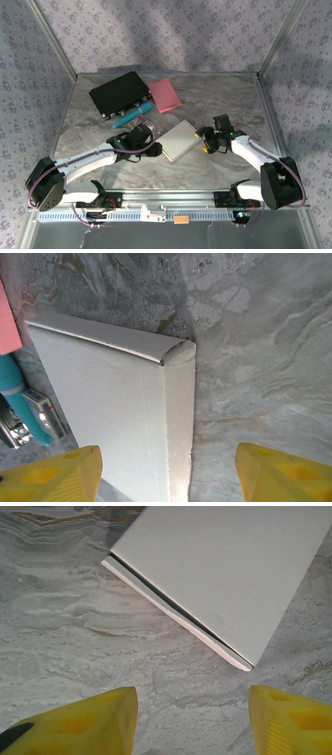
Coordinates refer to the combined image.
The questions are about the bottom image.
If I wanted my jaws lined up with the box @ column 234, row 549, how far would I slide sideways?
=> right: 1.2 inches
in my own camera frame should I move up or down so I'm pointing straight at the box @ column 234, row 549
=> up
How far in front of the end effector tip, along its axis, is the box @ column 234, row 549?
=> 3.9 inches
